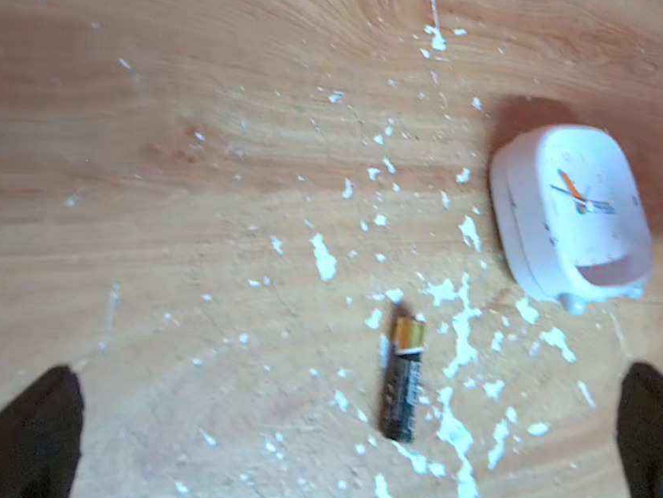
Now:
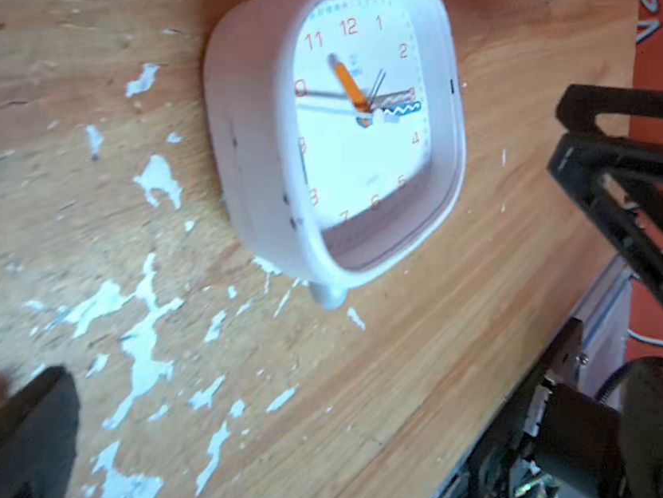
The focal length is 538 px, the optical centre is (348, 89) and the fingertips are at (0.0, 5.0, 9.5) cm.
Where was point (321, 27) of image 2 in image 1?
[552, 152]
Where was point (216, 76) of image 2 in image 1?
[498, 175]
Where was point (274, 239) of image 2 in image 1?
[540, 261]
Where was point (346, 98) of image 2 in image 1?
[570, 194]
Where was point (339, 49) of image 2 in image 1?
[563, 167]
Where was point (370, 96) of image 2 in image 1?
[584, 197]
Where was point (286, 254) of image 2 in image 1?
[547, 270]
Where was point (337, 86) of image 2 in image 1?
[564, 186]
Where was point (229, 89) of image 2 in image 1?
[508, 174]
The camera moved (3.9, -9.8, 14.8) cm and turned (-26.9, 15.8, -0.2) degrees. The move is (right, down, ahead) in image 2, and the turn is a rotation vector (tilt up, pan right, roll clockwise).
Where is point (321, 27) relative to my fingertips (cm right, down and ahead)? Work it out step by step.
Match in image 1: (552, 152)
Lens distortion: small, but non-square pixels can throw off triangulation
Depth by eye ≈ 16.8 cm
Right of the camera = (x − centre x) × depth / focal length = (321 − 348) × 16.8 / 538 = -0.8 cm
Down from the camera = (y − centre y) × depth / focal length = (27 − 89) × 16.8 / 538 = -1.9 cm
Offset = (right, down, depth) − fingertips = (-0.8, -1.9, 16.8) − (0.0, 5.0, 9.5) = (-0.8, -6.9, 7.3) cm
Between the fingers? no
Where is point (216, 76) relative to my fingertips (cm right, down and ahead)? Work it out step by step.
Match in image 1: (498, 175)
Lens distortion: small
Corrected for the turn = (498, 175) rotated by (26.9, -15.8, 0.2) degrees = (346, -84)
Shift in y = -84 − 76 = -160 px
Pixels from centre = -84 − 89 = -173 px
Depth = (focal length × move down − pixels from centre × move ahead) / shift = (538 × (-9.8) − (-173) × 14.8) / (-160) = (-5272.4 − (-2560.4)) / (-160) = -2712 / (-160) = 16.9 cm
Right of the camera = (x − centre x) × depth / focal length = (216 − 348) × 16.9 / 538 = -4.1 cm
Down from the camera = (y − centre y) × depth / focal length = (76 − 89) × 16.9 / 538 = -0.4 cm
Offset = (right, down, depth) − fingertips = (-4.1, -0.4, 16.9) − (0.0, 5.0, 9.5) = (-4.1, -5.4, 7.4) cm
Between the fingers? no
